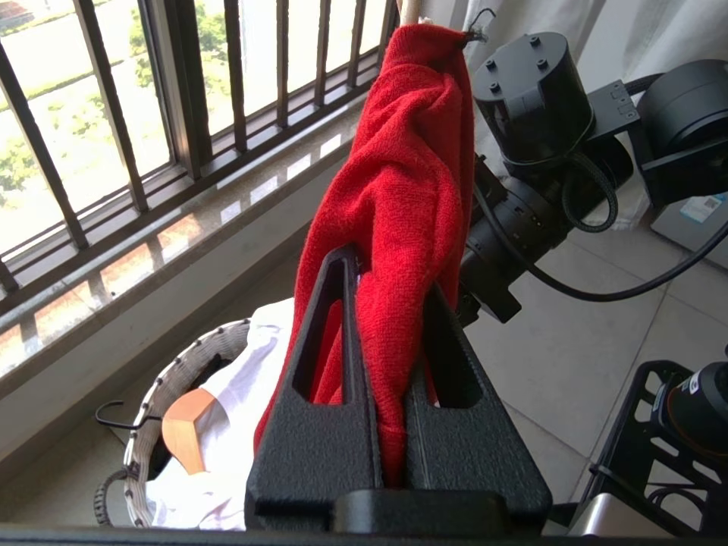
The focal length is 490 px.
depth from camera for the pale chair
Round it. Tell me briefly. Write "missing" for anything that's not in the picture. missing
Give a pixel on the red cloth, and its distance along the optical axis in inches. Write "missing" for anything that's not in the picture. 403,151, 5 in
